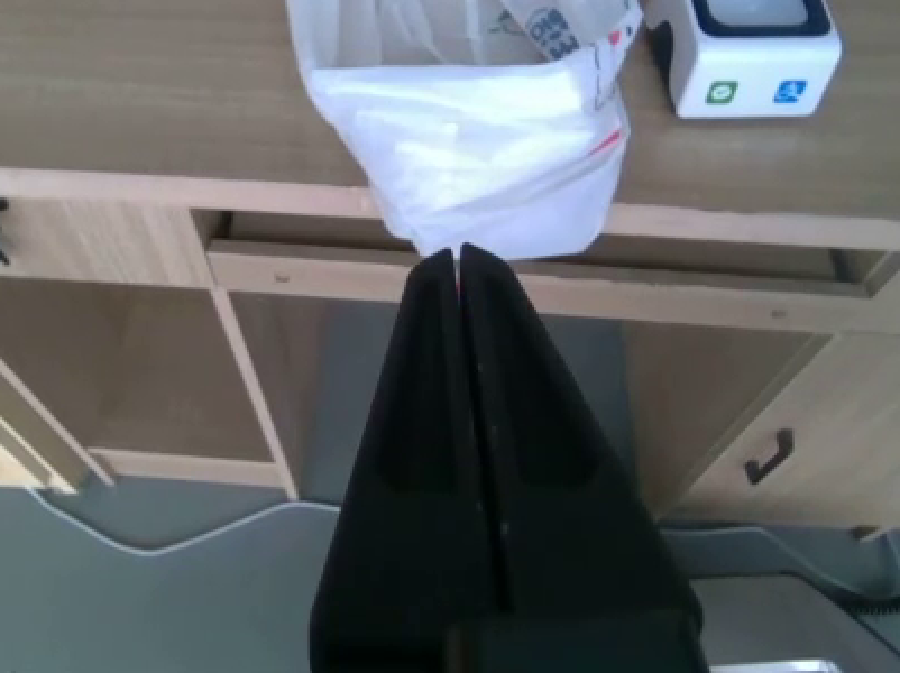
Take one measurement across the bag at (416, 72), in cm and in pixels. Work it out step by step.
Actual size ≈ 16.5 cm
Endpoints: (301, 72), (618, 72)
Size in pixels = 618 - 301 = 317 px
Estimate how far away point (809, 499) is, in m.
0.832
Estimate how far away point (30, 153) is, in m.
0.454
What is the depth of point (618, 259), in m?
0.519
